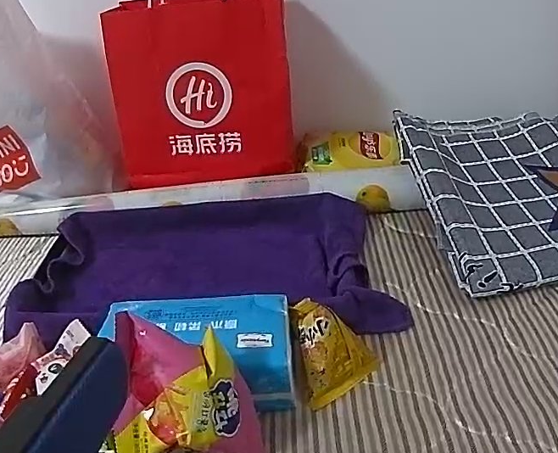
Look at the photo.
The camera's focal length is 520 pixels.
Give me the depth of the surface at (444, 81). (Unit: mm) About 721 millimeters
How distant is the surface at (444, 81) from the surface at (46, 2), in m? About 0.604 meters
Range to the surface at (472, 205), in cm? About 55.6 centimeters
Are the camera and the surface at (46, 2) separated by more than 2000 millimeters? Nope
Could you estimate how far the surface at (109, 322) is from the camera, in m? About 0.412 meters
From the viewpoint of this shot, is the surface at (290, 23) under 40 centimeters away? Nope
